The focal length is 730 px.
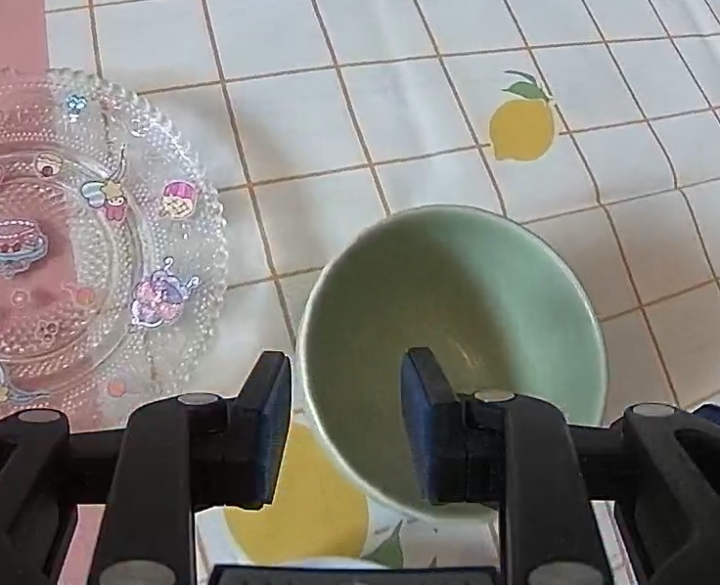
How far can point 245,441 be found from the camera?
0.104 m

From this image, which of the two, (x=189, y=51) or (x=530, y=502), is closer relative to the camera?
(x=530, y=502)

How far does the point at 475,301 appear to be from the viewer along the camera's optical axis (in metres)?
0.237

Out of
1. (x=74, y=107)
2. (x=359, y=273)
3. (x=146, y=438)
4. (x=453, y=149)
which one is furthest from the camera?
(x=453, y=149)

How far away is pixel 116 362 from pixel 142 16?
144mm

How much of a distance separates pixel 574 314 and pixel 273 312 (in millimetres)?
100

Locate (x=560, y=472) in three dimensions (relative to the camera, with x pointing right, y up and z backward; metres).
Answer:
(0.024, -0.022, -0.083)

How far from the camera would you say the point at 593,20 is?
33.6 centimetres

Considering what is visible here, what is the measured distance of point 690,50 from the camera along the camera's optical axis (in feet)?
1.142

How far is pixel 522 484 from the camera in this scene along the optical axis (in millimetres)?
81

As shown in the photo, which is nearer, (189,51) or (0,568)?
(0,568)

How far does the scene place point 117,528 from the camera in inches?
2.76

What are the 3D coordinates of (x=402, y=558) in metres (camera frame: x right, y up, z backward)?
(0.014, -0.090, -0.234)

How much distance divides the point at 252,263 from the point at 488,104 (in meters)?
0.125

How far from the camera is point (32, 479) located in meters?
0.077

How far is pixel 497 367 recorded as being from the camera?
242 mm

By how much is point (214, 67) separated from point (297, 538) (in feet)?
0.587

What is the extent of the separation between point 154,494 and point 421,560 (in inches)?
6.97

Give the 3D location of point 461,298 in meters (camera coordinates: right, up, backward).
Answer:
(0.033, -0.002, -0.237)

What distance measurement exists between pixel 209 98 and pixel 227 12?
1.74 inches

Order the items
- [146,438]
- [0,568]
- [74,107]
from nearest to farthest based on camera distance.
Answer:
[0,568] < [146,438] < [74,107]

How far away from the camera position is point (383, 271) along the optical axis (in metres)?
0.219

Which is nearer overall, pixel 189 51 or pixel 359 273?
pixel 359 273
